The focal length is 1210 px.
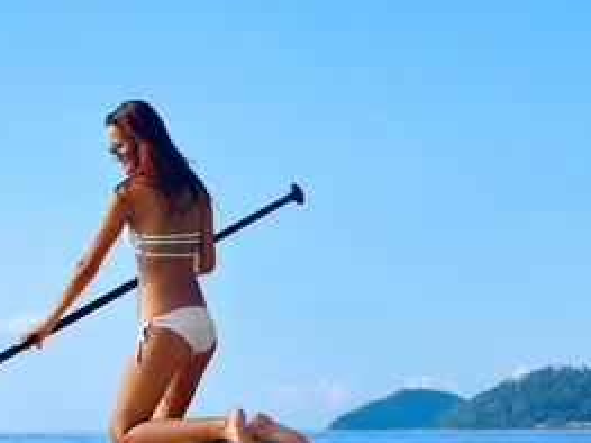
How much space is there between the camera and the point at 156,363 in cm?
833

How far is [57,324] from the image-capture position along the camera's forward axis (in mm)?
8636

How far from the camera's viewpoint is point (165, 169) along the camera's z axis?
815 centimetres

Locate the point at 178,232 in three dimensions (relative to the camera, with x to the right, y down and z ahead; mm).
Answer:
(-806, 79, 8333)

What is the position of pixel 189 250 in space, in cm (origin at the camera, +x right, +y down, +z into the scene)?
(-74, 21, 847)

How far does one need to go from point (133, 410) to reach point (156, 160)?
70.9 inches

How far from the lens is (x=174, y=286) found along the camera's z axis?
8.35m

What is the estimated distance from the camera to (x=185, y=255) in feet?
27.6

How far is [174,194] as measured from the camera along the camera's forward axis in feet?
26.9

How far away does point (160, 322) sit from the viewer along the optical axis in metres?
8.28

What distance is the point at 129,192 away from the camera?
8152mm

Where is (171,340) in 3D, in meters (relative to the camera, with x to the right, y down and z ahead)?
(-0.85, 0.82, 8.32)

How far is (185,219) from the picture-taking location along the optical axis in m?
8.33
